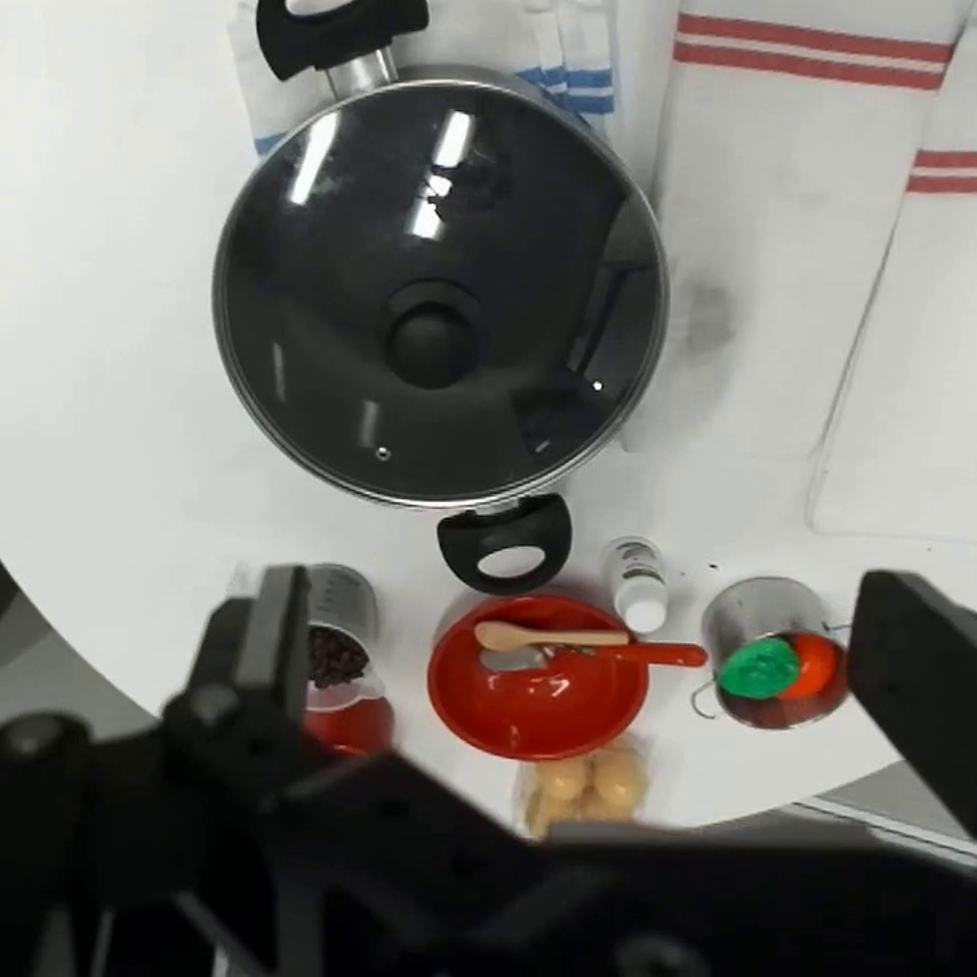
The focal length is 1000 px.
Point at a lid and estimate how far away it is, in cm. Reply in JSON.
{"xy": [334, 353], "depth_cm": 55.7}
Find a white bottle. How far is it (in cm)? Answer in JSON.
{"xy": [637, 570], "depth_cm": 71.7}
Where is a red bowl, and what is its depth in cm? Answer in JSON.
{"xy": [538, 706], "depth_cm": 80.5}
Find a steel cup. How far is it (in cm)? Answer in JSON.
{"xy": [748, 611], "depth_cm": 73.7}
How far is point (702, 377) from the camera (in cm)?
66.5
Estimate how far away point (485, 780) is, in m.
0.880
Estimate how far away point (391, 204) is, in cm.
51.0
